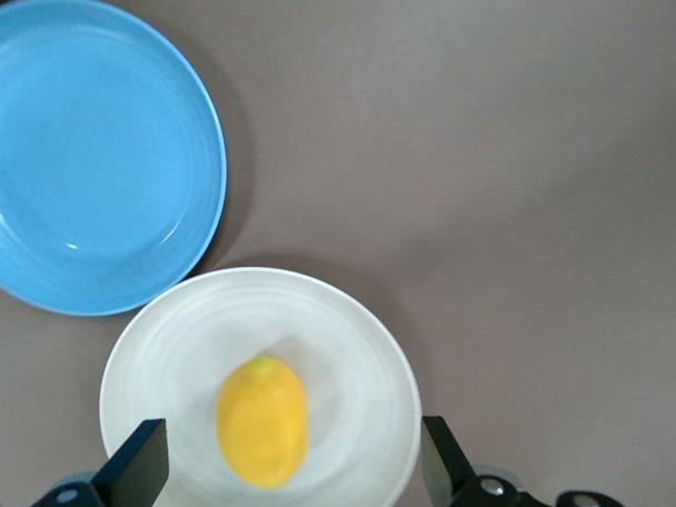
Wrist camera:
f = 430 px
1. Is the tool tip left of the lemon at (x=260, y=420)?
no
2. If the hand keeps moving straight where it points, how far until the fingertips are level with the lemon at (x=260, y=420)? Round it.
Approx. 4in.
